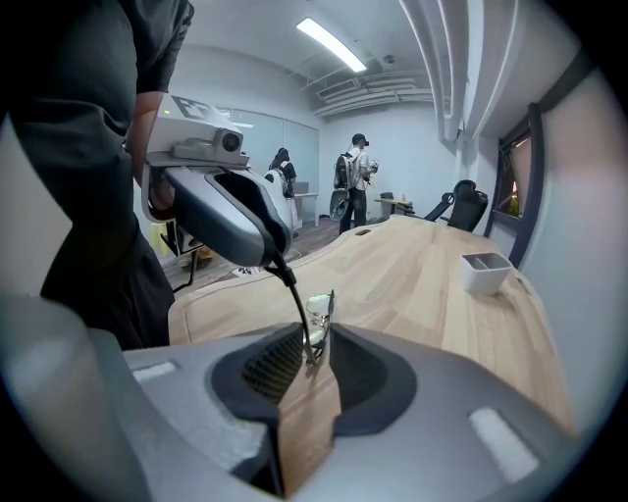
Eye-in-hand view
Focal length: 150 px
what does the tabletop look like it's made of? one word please wood
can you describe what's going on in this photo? a gripper is reaching over a table in an office-like room, with a pair of glasses between its jaws. someone in dark clothes is close by on the left with another gripper device. a couple more people wearing backpacks are standing further back.
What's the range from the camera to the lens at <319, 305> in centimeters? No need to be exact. 26 cm.
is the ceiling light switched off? no, it's on
